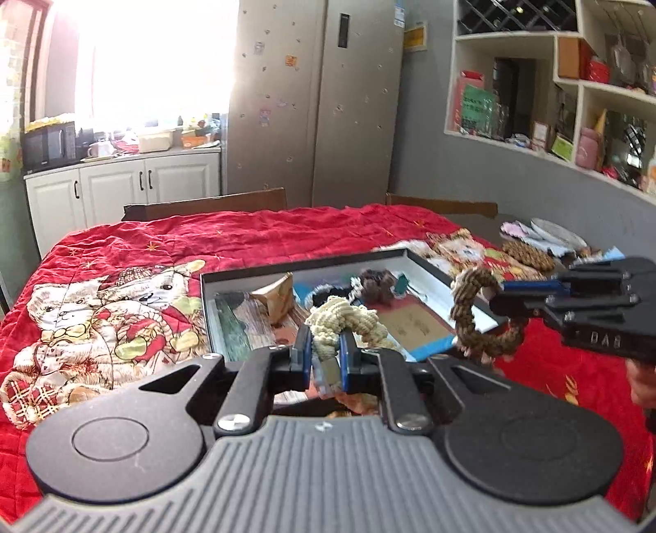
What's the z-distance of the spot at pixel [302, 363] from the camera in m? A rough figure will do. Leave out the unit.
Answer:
0.1
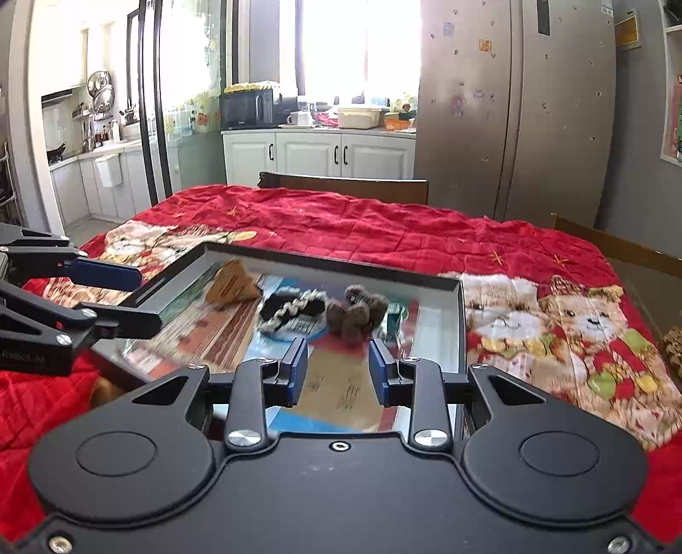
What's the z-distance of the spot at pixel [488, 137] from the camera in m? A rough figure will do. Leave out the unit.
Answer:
1.2
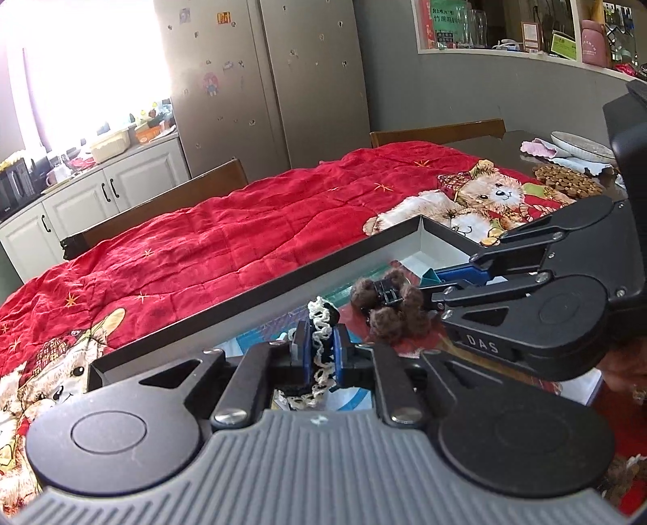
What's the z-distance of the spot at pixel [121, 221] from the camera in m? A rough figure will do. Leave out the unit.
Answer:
0.6
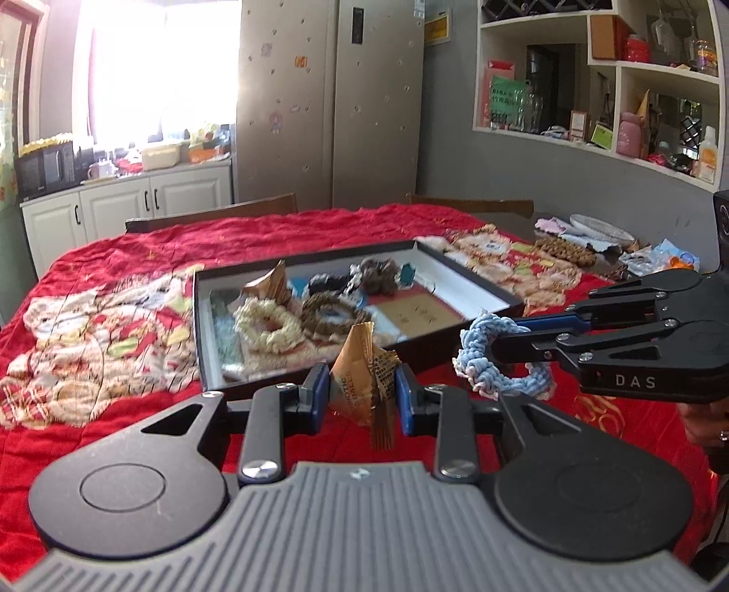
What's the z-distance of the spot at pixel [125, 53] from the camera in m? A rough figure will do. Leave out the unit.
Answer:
1.4
